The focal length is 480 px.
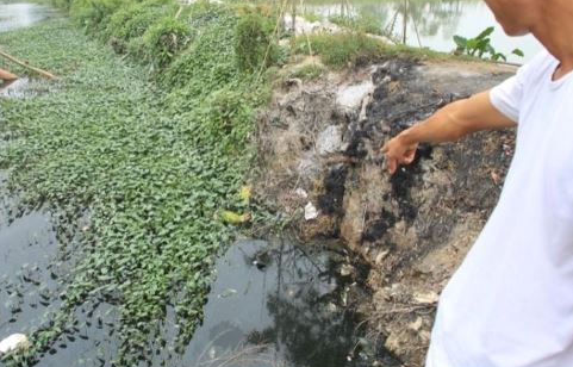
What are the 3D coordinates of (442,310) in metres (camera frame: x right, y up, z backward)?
(0.37, -0.30, -1.22)

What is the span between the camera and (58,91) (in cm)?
881

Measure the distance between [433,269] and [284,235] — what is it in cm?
152

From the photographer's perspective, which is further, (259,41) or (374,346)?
(259,41)

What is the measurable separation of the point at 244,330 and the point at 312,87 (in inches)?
112

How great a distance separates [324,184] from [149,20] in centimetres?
863

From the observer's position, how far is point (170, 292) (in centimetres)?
380

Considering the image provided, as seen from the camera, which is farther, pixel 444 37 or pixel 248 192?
pixel 444 37

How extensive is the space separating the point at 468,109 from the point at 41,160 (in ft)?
18.9

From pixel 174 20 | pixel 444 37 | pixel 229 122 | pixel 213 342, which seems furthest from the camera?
pixel 444 37

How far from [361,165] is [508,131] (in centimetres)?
123

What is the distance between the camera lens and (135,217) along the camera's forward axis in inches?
182

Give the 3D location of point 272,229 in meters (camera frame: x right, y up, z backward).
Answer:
(-0.15, -0.44, -4.72)

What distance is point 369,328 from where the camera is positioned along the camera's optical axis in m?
3.65

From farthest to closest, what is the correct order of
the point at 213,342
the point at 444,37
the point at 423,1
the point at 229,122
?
1. the point at 423,1
2. the point at 444,37
3. the point at 229,122
4. the point at 213,342

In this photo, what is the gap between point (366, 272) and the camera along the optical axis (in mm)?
4184

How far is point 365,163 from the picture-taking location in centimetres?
443

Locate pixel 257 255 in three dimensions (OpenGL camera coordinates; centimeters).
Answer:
(-27, -65, -445)

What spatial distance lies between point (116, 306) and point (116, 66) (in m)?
8.10

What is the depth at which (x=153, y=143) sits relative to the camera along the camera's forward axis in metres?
6.26

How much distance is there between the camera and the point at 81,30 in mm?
15577

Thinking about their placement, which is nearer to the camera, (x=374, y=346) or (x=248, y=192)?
(x=374, y=346)

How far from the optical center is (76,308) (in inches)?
142
